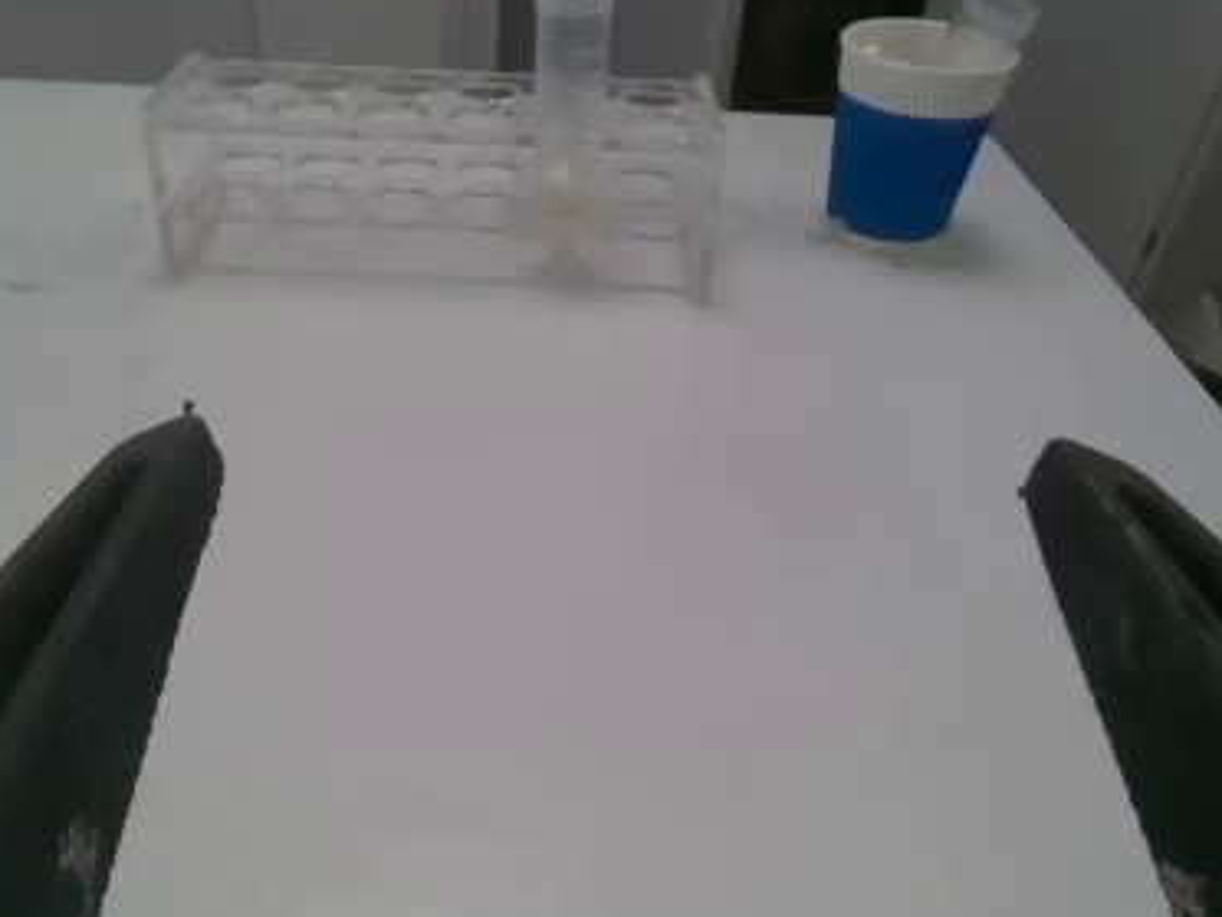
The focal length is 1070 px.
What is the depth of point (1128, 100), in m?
1.431
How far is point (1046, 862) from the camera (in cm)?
25.6
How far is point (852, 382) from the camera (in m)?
0.419
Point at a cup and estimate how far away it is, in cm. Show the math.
Pixel: (924, 87)
Edges: (912, 242), (932, 20)
Size in pixels = sqrt((932 - 912)**2 + (242 - 20)**2) = 223 px
Actual size ~ 10.4 cm
Depth = focal length * actual size / size in pixels = 1070 * 10.4 / 223 = 49.9 cm
